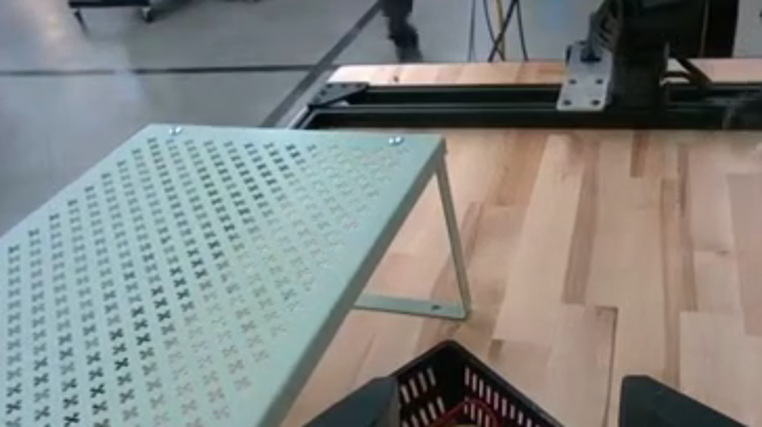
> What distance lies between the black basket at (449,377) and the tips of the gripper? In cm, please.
32.3
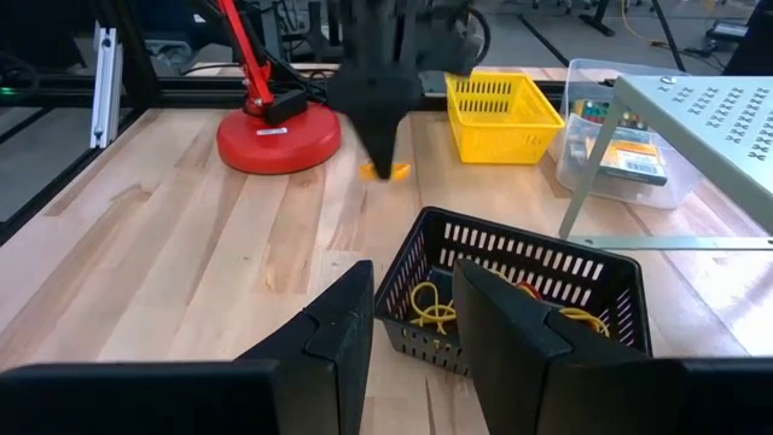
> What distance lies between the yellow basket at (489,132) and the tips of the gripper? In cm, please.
34.2
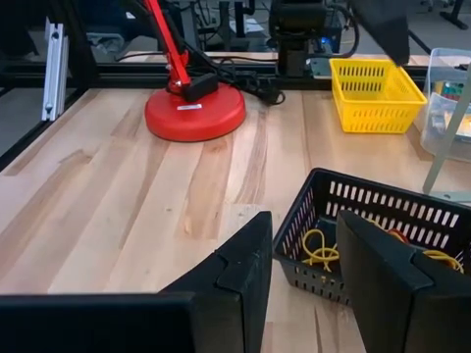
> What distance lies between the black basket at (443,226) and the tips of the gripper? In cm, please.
21.7
